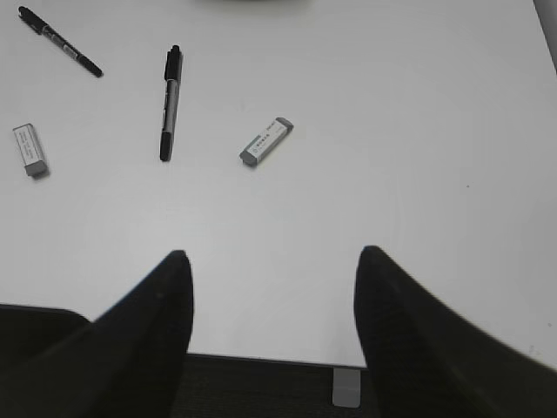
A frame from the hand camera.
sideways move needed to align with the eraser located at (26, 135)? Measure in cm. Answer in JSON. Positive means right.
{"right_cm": -21.9}
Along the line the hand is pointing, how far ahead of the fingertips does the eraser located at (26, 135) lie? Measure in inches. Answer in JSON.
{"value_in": 11.0}
